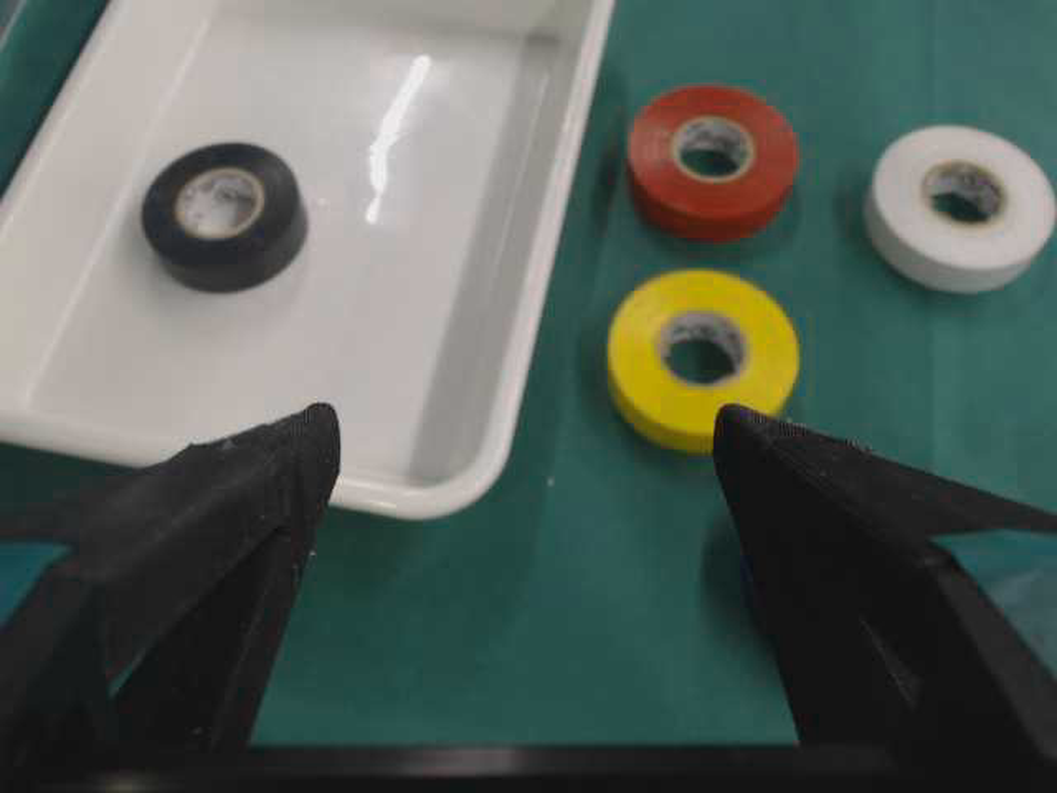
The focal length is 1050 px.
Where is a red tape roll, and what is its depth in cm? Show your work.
Pixel: (714, 156)
Endpoints: (630, 164), (798, 164)
Apparent span = 798 − 630 = 168 px
Physical span ≈ 7.3 cm
Distance = focal length × physical span ÷ apparent span = 1050 × 7.3 ÷ 168 = 45.6 cm
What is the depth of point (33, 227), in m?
0.430
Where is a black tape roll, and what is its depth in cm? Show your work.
Pixel: (225, 222)
Endpoints: (158, 252), (297, 182)
Apparent span = √((297 − 158)² + (252 − 182)²) = 156 px
Physical span ≈ 6.4 cm
Distance = focal length × physical span ÷ apparent span = 1050 × 6.4 ÷ 156 = 43.1 cm
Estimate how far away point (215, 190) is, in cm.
45.5
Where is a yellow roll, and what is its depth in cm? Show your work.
Pixel: (684, 306)
Endpoints: (617, 404), (779, 308)
Apparent span = √((779 − 617)² + (404 − 308)²) = 188 px
Physical span ≈ 7.7 cm
Distance = focal length × physical span ÷ apparent span = 1050 × 7.7 ÷ 188 = 43.0 cm
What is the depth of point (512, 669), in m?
0.374
